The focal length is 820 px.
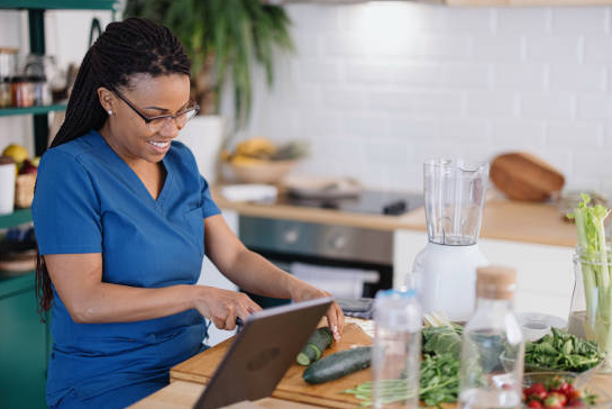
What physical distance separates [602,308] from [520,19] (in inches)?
87.5

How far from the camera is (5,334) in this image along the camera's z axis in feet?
9.55

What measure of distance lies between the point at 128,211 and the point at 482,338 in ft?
3.29

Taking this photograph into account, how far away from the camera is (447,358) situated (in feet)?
5.45

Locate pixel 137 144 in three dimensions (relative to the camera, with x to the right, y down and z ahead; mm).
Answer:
(-423, -151, 2069)

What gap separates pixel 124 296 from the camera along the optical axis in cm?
195

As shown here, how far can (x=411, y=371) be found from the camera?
1.45 meters

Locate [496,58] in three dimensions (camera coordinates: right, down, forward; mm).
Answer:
(883, -673, 3825)

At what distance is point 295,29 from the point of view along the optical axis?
420 centimetres

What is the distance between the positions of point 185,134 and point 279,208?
65 centimetres

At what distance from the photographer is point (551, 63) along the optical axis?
373 cm

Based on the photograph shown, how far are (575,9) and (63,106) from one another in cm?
222

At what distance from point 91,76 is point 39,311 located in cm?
84

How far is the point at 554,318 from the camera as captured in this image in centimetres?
207

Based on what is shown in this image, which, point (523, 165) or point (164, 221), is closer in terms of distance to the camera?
point (164, 221)

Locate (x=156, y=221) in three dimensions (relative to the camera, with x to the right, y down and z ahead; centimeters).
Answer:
(-38, 4, 211)

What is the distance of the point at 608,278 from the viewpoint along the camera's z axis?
5.91 feet

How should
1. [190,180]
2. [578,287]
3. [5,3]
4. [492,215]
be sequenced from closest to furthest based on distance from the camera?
[578,287], [190,180], [5,3], [492,215]

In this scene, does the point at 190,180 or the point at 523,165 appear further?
the point at 523,165

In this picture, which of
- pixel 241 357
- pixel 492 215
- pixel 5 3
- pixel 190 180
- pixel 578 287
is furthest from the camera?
pixel 492 215

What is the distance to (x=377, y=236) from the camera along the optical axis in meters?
3.51

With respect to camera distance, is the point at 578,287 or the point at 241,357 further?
the point at 578,287

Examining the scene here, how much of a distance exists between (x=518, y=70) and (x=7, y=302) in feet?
7.93
